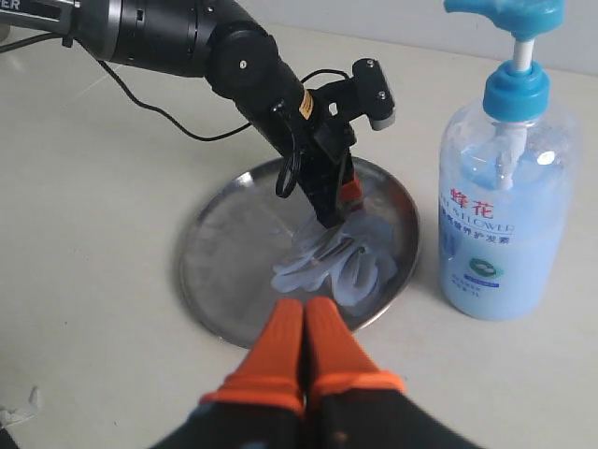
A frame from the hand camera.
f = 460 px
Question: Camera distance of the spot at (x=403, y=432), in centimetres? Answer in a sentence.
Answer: The spot at (x=403, y=432) lies at roughly 6.4 centimetres from the camera.

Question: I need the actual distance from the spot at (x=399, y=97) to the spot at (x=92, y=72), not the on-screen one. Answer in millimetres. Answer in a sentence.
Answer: The distance from the spot at (x=399, y=97) to the spot at (x=92, y=72) is 588 millimetres.

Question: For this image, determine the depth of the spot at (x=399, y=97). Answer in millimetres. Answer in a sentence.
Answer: In camera coordinates, the spot at (x=399, y=97) has a depth of 634 millimetres.

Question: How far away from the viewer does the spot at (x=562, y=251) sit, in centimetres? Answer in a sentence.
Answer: The spot at (x=562, y=251) lies at roughly 42.6 centimetres from the camera.

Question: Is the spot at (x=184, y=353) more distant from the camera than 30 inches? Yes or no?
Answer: No

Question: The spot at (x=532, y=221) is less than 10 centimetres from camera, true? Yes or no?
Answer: No

